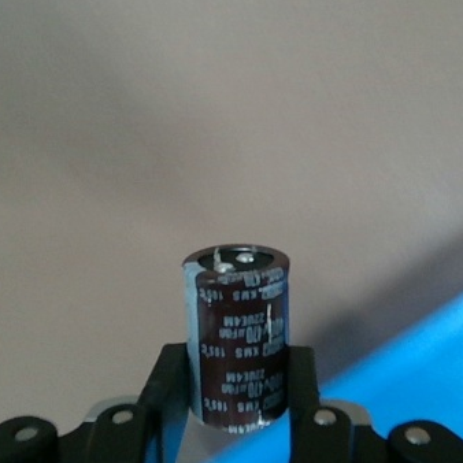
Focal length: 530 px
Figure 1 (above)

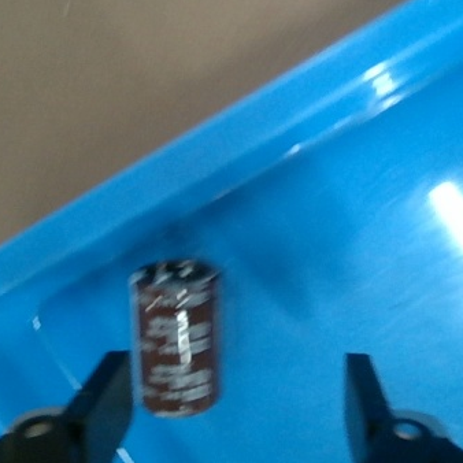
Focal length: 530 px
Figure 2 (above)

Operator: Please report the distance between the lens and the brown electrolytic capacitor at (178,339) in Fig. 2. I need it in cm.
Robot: ~16cm
